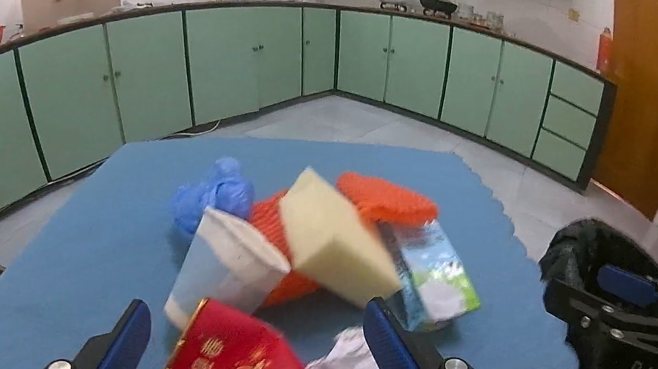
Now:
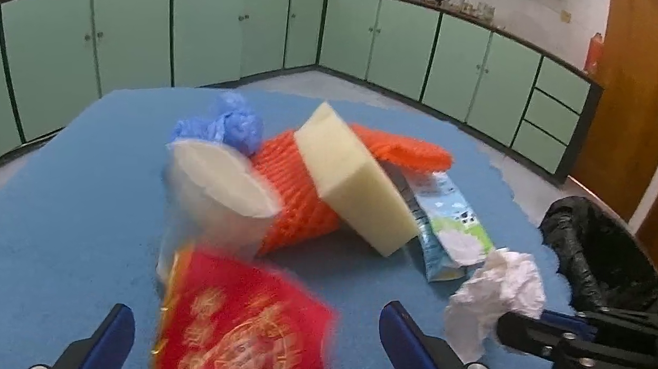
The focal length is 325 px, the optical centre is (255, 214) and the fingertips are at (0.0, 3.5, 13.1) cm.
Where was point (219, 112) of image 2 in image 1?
[214, 179]
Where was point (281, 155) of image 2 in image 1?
[271, 219]
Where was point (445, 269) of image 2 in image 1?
[423, 323]
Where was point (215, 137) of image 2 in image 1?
[207, 208]
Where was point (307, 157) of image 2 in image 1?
[288, 226]
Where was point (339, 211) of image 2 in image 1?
[316, 277]
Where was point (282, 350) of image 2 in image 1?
out of view
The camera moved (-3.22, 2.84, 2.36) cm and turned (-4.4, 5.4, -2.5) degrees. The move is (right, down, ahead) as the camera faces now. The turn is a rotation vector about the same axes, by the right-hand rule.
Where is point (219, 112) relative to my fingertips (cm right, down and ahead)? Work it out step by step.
In image 1: (214, 179)
Lens distortion: too large to triangulate
Depth ≈ 26.0 cm
Right of the camera ≈ -3.0 cm
Down from the camera ≈ -8.5 cm
From the fingertips = (right, down, depth) - fingertips = (-3.0, -8.5, 26.0) - (0.0, 3.5, 13.1) = (-3.0, -12.0, 12.9) cm
Between the fingers? no
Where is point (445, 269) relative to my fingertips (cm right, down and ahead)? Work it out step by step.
In image 1: (423, 323)
Lens distortion: noticeable, but triangulation still works here
Corrected for the turn = (423, 323) rotated by (4.4, -5.4, 2.5) degrees = (379, 298)
Parallax in x = 379 - 445 = -66 px
Pixels from centre = 379 - 255 = 124 px
Depth = (focal length × move right - pixels from centre × move ahead) / parallax = (325 × (-3.22) - 124 × 2.36) / (-66) = (-1046.5 - 292.64) / (-66) = -1339.14 / (-66) = 20.3 cm
Right of the camera ≈ 13.7 cm
Down from the camera ≈ 4.0 cm
From the fingertips = (right, down, depth) - fingertips = (13.7, 4.0, 20.3) - (0.0, 3.5, 13.1) = (13.7, 0.5, 7.2) cm
Between the fingers? no
